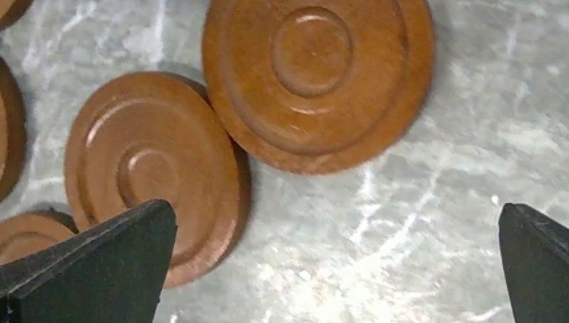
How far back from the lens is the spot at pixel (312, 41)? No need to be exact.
around 25 centimeters
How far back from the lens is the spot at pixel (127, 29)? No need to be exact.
around 31 centimeters
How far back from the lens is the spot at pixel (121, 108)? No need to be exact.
around 30 centimeters
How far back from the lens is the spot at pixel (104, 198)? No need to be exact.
around 32 centimeters
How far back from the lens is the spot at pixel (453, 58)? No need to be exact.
around 23 centimeters
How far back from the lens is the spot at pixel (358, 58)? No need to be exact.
around 24 centimeters
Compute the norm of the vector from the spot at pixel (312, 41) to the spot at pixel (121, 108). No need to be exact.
around 11 centimeters
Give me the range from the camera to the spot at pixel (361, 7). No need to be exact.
around 24 centimeters
